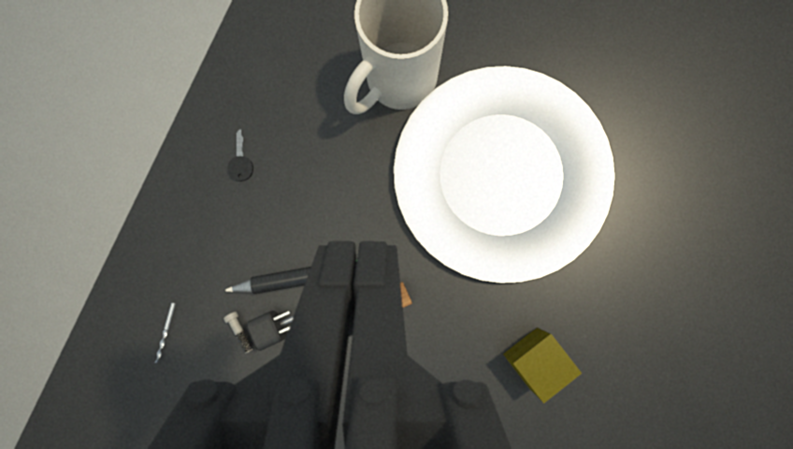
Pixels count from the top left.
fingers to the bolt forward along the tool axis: 8.2 inches
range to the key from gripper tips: 14.1 inches
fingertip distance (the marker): 12.5 inches
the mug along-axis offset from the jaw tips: 14.5 inches
